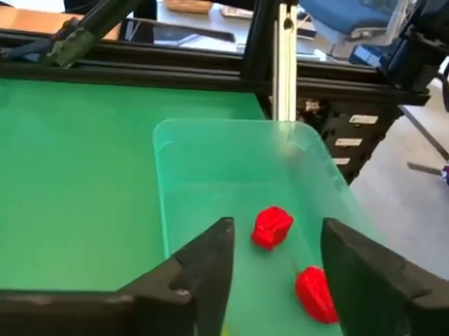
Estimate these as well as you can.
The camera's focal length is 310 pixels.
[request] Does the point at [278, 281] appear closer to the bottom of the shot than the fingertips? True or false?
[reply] True.
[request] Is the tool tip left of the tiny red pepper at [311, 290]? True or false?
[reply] True.
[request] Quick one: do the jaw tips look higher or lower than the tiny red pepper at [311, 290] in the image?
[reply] Higher.
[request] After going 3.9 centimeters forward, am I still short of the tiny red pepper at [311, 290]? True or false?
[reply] True.
